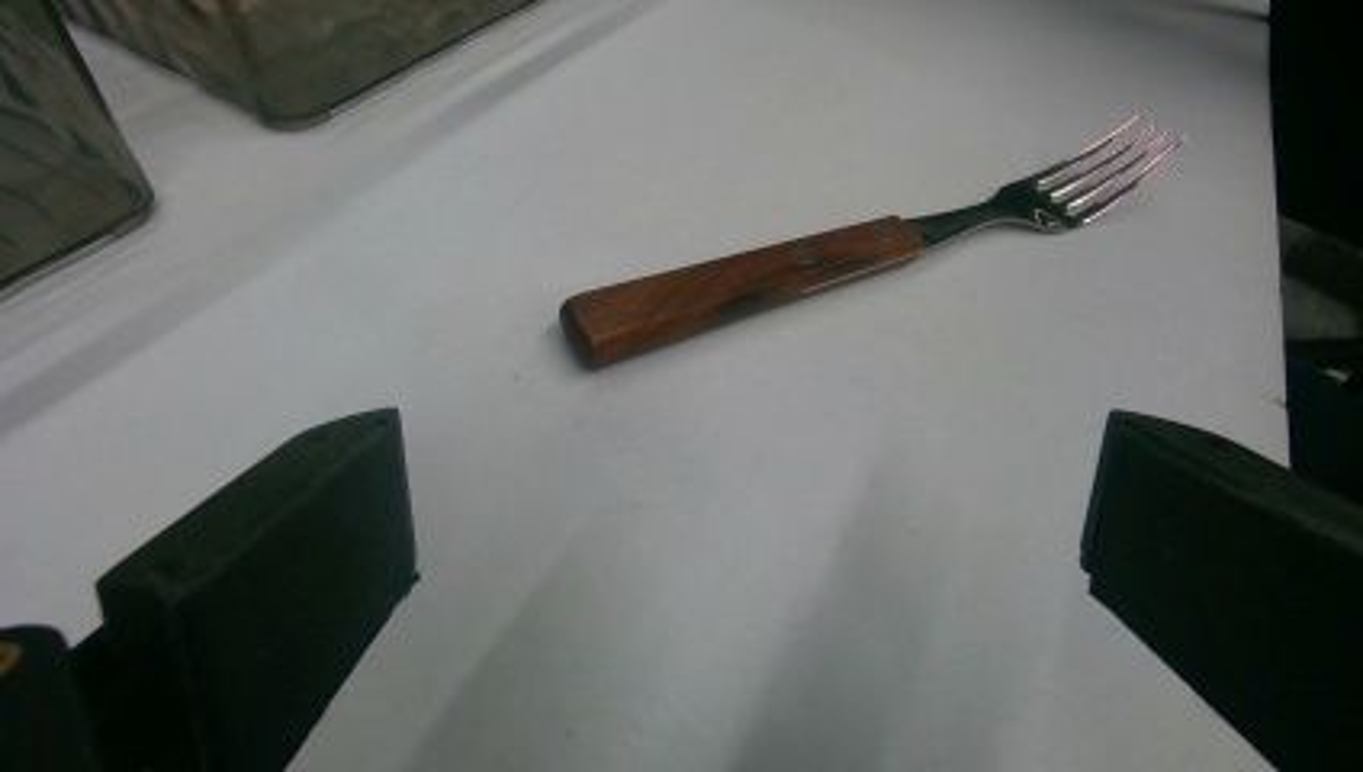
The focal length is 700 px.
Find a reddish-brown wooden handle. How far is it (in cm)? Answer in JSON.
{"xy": [631, 316], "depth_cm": 15.4}
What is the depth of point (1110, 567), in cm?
7.3
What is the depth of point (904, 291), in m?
0.187
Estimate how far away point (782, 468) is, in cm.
14.7
